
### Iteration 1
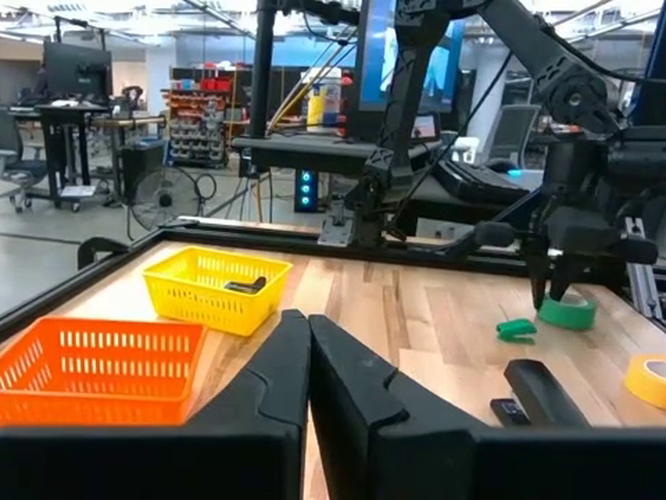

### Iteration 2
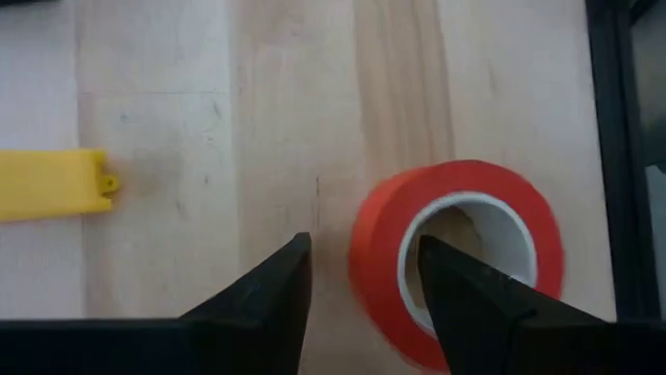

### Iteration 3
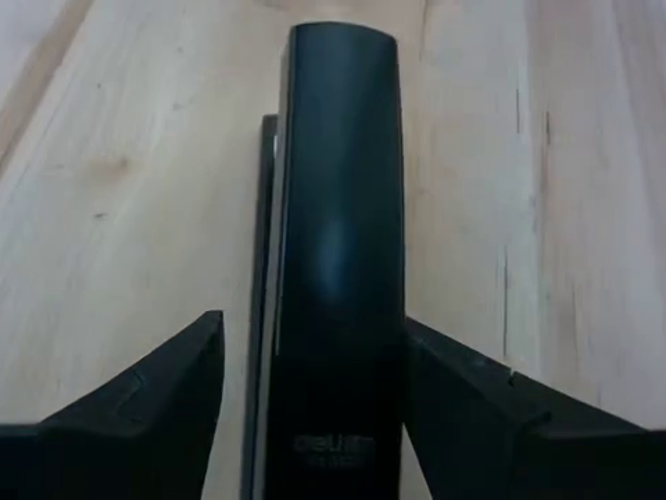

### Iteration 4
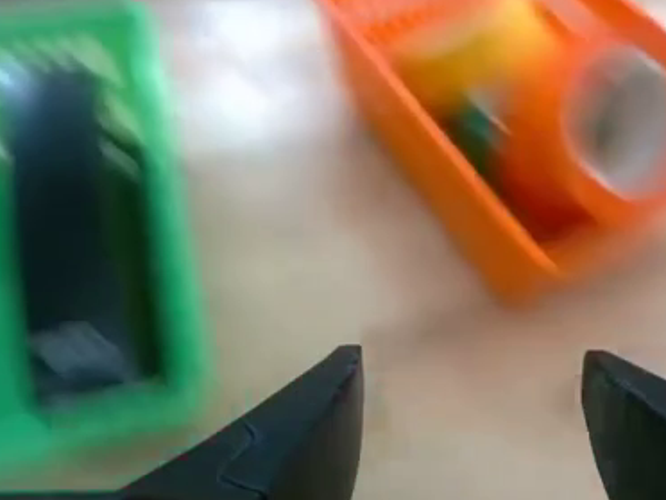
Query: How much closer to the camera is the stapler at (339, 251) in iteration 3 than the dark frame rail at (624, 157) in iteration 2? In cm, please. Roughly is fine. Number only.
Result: 4
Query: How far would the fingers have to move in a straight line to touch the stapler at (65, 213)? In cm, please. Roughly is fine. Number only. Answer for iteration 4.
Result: 14
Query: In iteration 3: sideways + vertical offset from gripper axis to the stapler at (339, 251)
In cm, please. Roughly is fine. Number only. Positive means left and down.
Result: [-1, -2]
